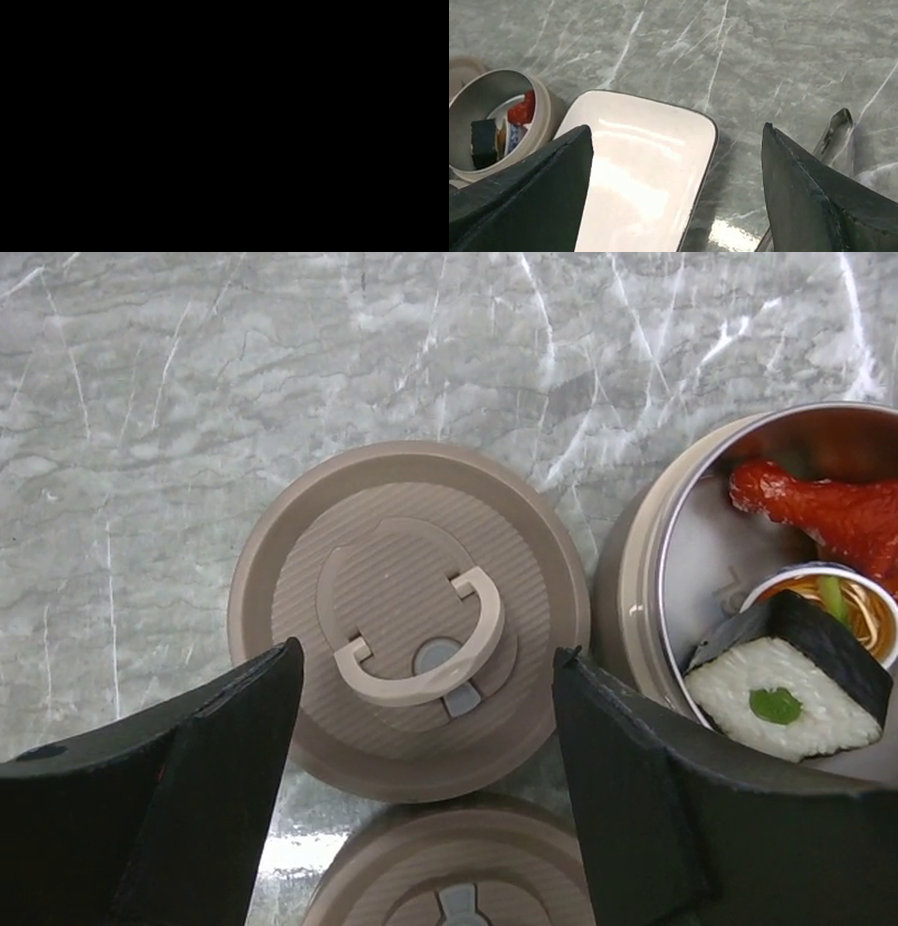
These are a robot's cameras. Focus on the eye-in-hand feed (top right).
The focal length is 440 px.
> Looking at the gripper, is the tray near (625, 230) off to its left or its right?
Left.
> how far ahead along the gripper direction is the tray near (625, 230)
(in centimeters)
5.9 centimeters.
